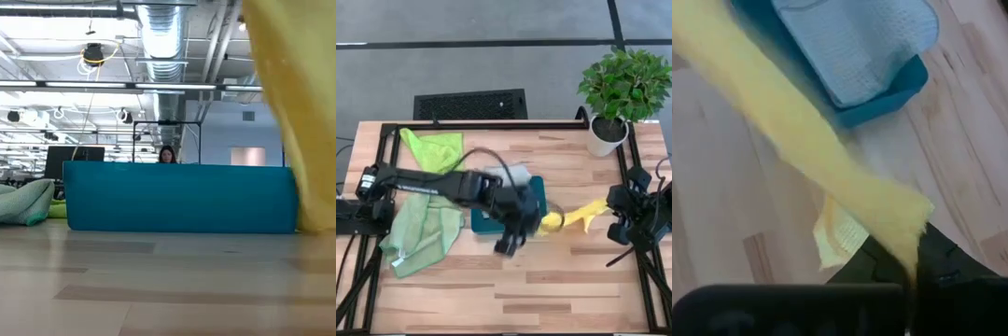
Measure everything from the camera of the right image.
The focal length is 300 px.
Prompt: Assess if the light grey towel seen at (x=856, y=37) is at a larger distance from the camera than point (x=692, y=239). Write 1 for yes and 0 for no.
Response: 1

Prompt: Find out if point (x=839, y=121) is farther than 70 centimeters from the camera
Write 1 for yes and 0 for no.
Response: 0

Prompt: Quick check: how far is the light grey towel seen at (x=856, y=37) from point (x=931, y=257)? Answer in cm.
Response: about 39.0 centimeters

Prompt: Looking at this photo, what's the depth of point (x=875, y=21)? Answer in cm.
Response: about 37.8 centimeters

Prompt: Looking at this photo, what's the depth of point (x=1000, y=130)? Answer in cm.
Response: about 41.4 centimeters

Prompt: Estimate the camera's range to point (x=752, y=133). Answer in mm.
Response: about 380 millimeters

